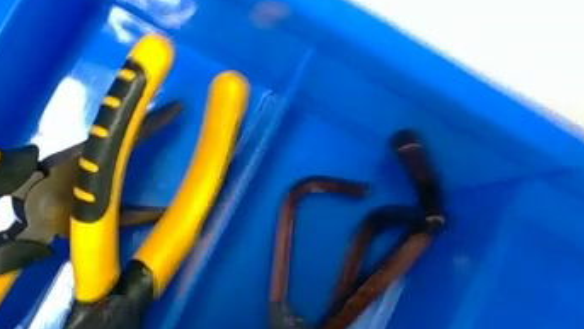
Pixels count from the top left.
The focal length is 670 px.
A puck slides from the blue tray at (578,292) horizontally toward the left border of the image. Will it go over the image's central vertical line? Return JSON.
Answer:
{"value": "yes"}
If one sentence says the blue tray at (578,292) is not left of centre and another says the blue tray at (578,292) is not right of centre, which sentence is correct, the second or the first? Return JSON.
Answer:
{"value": "the first"}
